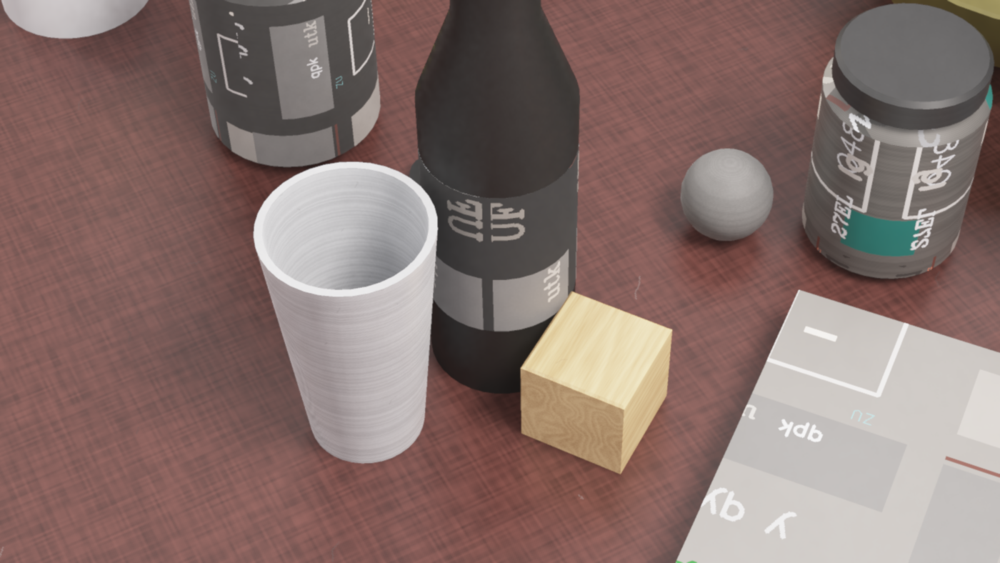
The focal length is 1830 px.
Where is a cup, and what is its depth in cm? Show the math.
Position in the image: (356, 330)
Endpoints: (283, 334), (433, 288)
Apparent size = √((433 - 283)² + (334 - 288)²) = 157 px
Physical size ≈ 5.8 cm
Distance from the camera = focal length × physical size / apparent size = 1830 × 5.8 / 157 = 67.6 cm
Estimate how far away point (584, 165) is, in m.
0.834
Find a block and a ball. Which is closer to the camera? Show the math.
Block: at (595, 381), depth ≈ 69.6 cm
Ball: at (726, 194), depth ≈ 77.3 cm
Depths: 69.6 < 77.3
Answer: block
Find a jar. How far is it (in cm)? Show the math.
Position in the image: (897, 140)
Endpoints: (815, 127), (979, 154)
Apparent size = √((979 - 815)² + (154 - 127)²) = 166 px
Physical size ≈ 6.6 cm
Distance from the camera = focal length × physical size / apparent size = 1830 × 6.6 / 166 = 72.8 cm
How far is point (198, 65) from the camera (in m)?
0.883
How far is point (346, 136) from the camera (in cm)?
82.7
